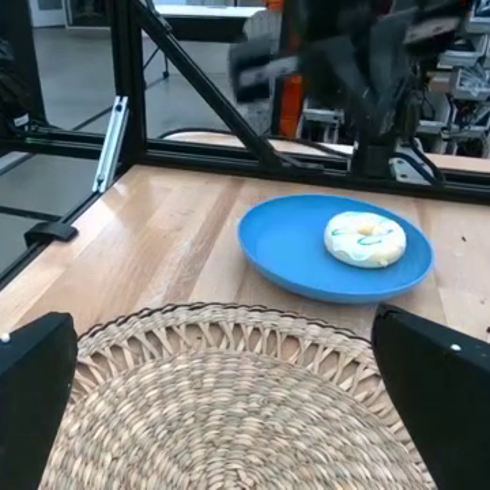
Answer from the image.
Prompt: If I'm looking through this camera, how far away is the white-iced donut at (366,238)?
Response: I'd say 439 millimeters.

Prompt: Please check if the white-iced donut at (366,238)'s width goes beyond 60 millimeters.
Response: yep

